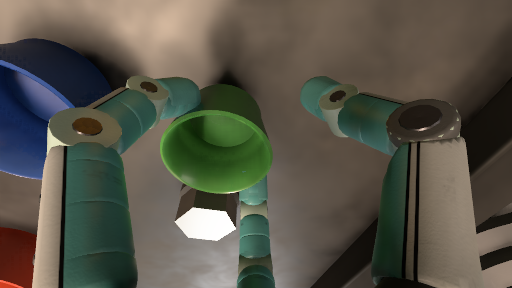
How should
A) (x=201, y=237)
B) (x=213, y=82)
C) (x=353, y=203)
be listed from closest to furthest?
1. (x=213, y=82)
2. (x=201, y=237)
3. (x=353, y=203)

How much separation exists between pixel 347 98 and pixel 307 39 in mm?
69

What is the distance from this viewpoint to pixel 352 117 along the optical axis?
0.089 meters

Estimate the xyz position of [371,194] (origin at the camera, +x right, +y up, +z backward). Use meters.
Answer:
(0.115, -0.050, -0.241)

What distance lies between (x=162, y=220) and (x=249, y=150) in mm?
157

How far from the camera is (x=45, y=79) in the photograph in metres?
0.114

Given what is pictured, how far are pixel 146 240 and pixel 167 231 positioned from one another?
3.3cm

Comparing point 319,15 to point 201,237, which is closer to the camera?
point 319,15

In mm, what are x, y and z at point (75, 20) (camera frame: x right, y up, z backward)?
(-101, 69, -136)

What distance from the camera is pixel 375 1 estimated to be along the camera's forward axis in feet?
0.442

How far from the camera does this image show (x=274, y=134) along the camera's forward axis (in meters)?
0.191

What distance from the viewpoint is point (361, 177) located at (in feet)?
0.739

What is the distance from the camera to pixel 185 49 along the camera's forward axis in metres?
0.148

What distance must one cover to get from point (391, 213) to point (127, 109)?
0.085 metres

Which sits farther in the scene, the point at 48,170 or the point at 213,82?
the point at 213,82

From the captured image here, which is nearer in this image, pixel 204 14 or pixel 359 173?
pixel 204 14

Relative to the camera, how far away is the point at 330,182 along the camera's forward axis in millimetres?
228

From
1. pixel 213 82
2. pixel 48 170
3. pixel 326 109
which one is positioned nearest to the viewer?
pixel 48 170

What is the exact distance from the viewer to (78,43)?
0.144 meters

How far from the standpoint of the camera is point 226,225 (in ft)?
0.682

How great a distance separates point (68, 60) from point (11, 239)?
0.777 feet

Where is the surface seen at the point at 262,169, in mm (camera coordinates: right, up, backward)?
(4, -15, -139)

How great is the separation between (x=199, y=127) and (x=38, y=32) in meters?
0.105
